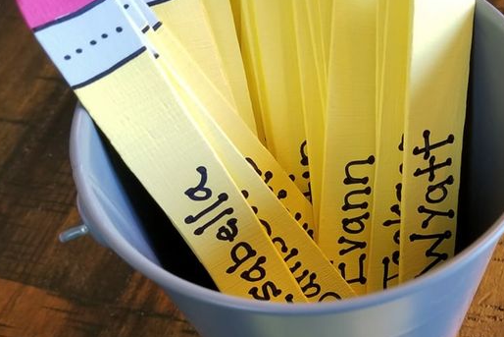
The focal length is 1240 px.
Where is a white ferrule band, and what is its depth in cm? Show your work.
Position in the image: (91, 40)
Edges: (49, 55), (134, 27)
Size in pixels = sqrt((134 - 49)^2 + (55 - 27)^2) = 89 px
Actual size ≈ 2.0 cm
Distance from the camera = focal length * actual size / size in pixels = 1240 * 2.0 / 89 = 27.9 cm
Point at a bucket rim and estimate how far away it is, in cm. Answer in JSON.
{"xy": [358, 301], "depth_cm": 25.4}
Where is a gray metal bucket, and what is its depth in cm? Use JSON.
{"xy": [367, 330], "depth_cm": 27.3}
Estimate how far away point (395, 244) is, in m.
0.328
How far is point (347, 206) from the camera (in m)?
0.326
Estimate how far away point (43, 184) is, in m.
0.408
